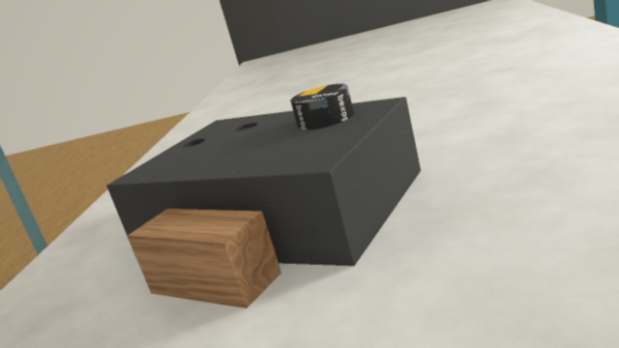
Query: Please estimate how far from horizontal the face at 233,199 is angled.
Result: About 90°.
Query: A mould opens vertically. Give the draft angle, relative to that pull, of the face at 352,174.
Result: About 0°.
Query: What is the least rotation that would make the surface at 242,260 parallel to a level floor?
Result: About 90°.
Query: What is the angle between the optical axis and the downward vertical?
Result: About 70°.
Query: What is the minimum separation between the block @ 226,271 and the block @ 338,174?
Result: About 0.2 inches.
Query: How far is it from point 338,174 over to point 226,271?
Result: About 3.4 inches.
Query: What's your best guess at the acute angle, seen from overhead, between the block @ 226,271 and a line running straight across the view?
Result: About 32°.
